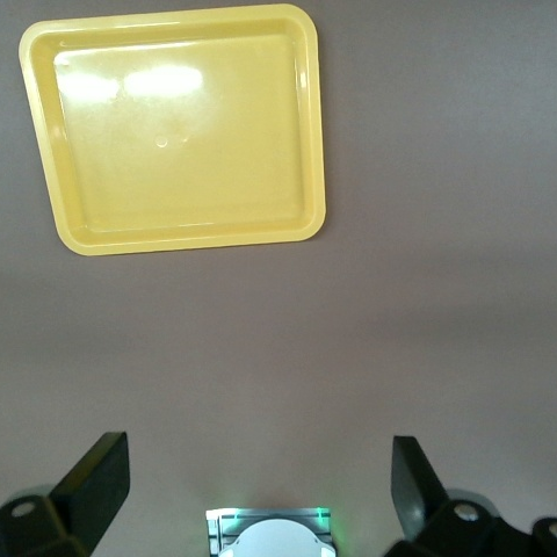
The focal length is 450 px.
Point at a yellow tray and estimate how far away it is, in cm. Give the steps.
Pixel: (179, 124)
Endpoints: (38, 140), (321, 120)
Size in pixels = sqrt((321 - 38)^2 + (140 - 120)^2) = 284 px
Real size: about 33.2 cm
Depth = focal length * real size / size in pixels = 450 * 33.2 / 284 = 52.6 cm
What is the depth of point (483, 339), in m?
0.63
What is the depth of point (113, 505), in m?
0.14
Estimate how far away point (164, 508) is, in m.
0.71
